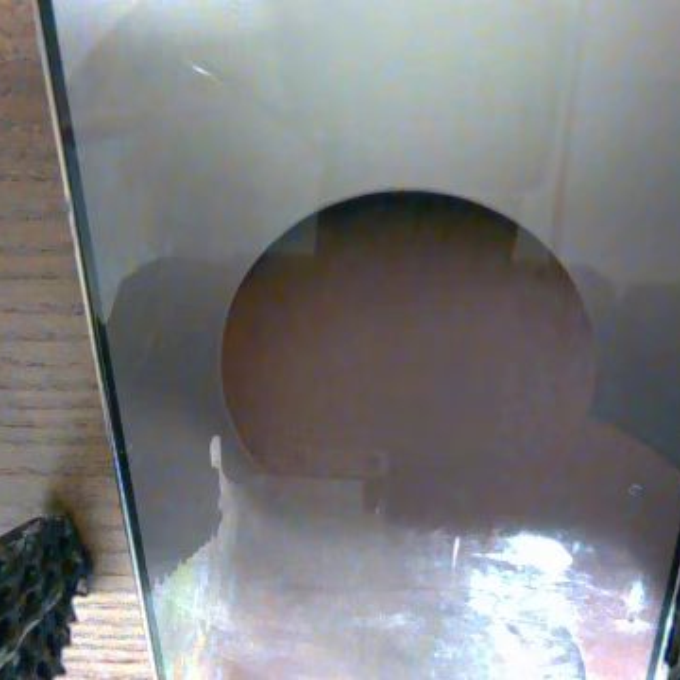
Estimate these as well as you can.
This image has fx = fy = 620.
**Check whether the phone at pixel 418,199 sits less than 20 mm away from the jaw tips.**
no

